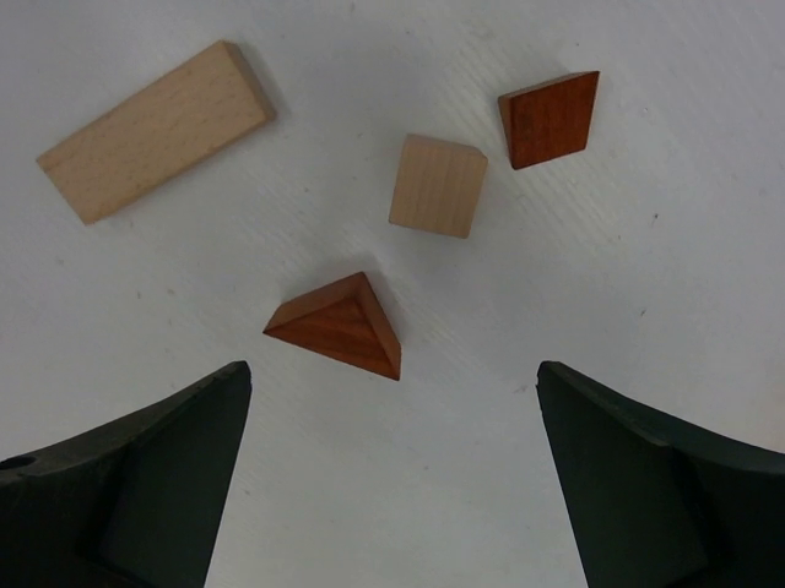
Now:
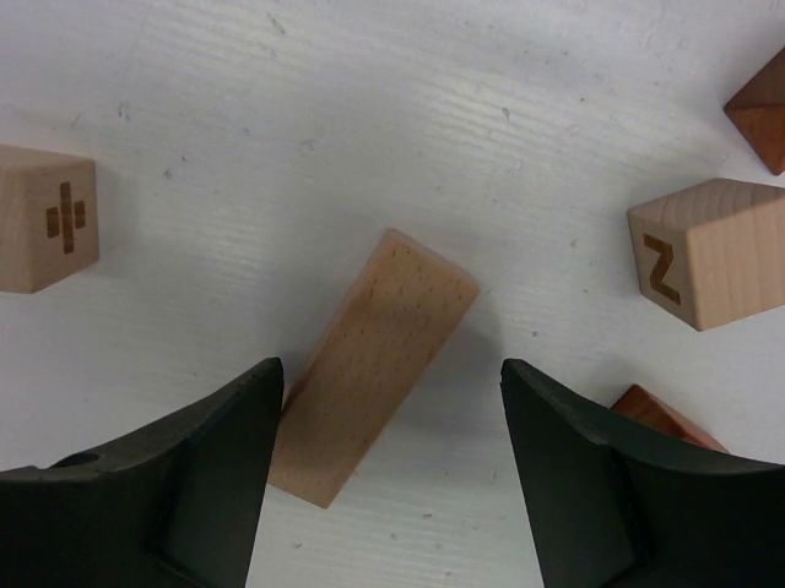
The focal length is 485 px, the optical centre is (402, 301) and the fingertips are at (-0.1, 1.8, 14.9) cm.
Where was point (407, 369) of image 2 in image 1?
[191, 148]
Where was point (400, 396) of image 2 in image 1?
[178, 167]
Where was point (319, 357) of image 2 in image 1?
[130, 99]
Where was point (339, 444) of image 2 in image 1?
[117, 176]
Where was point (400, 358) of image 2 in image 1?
[189, 135]
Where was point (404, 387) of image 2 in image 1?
[184, 162]
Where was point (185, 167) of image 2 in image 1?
out of view
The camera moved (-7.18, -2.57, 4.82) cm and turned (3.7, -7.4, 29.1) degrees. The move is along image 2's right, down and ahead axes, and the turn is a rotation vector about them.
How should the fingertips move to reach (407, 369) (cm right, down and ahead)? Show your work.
Match in image 1: (191, 148)
Lens distortion: small
Without the rotation = (191, 148) rotated by (-3.7, 7.4, -29.1) degrees = (225, 286)
Parallax in x = 225 − 407 = -182 px
Pixels from centre = 225 − 402 = -177 px
Depth = (focal length × move right − pixels from centre × move ahead) ÷ parallax = (485 × (-7.18) − (-177) × 4.82) ÷ (-182) = (-3482.3 − (-853.14)) ÷ (-182) = -2629.16 ÷ (-182) = 14.4 cm
Right of the camera = (x − centre x) × depth ÷ focal length = (407 − 402) × 14.4 ÷ 485 = 0.1 cm
Down from the camera = (y − centre y) × depth ÷ focal length = (369 − 301) × 14.4 ÷ 485 = 2.0 cm
Offset = (right, down, depth) − fingertips = (0.1, 2.0, 14.4) − (-0.1, 1.8, 14.9) = (0.2, 0.2, -0.5) cm
If I closed now, would that point be between the fingertips? yes
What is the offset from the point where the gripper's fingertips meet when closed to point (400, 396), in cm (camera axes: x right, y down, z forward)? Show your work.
Match in image 1: (178, 167)
Lens distortion: small
Without the rotation = (178, 167) rotated by (-3.7, 7.4, -29.1) degrees = (223, 308)
Parallax in x = 223 − 400 = -177 px
Pixels from centre = 223 − 402 = -179 px
Depth = (focal length × move right − pixels from centre × move ahead) ÷ parallax = (485 × (-7.18) − (-179) × 4.82) ÷ (-177) = (-3482.3 − (-862.78)) ÷ (-177) = -2619.52 ÷ (-177) = 14.8 cm
Right of the camera = (x − centre x) × depth ÷ focal length = (400 − 402) × 14.8 ÷ 485 = -0.1 cm
Down from the camera = (y − centre y) × depth ÷ focal length = (396 − 301) × 14.8 ÷ 485 = 2.9 cm
Offset = (right, down, depth) − fingertips = (-0.1, 2.9, 14.8) − (-0.1, 1.8, 14.9) = (0.0, 1.1, -0.1) cm
If I closed now, would that point be between the fingertips? yes
